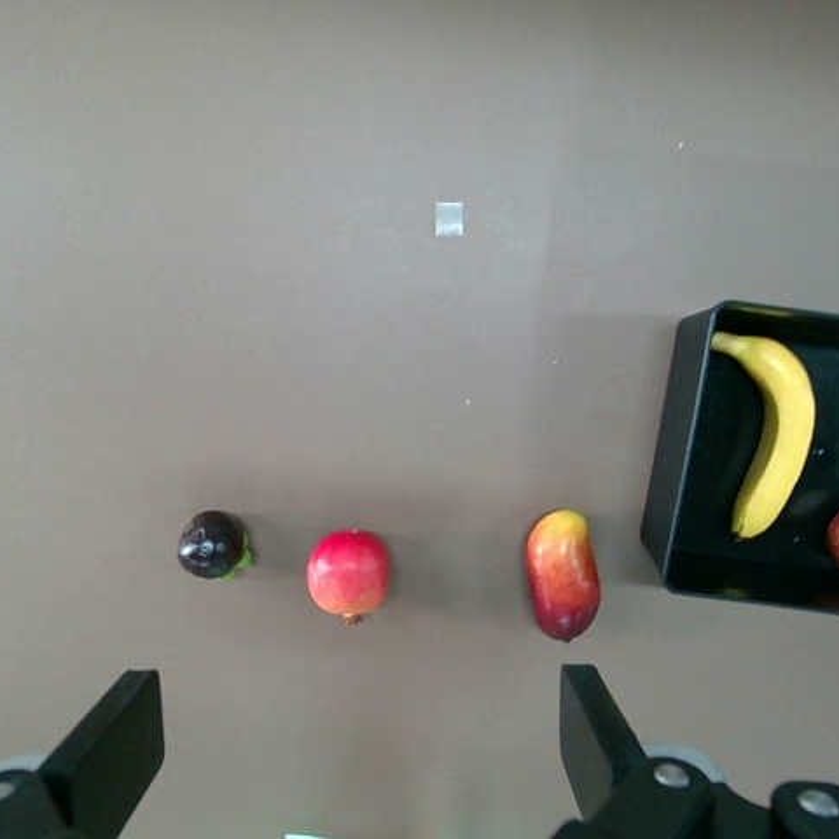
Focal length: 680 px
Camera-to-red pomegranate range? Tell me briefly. 0.60 meters, roughly.
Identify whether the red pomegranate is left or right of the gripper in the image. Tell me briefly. Easy: left.
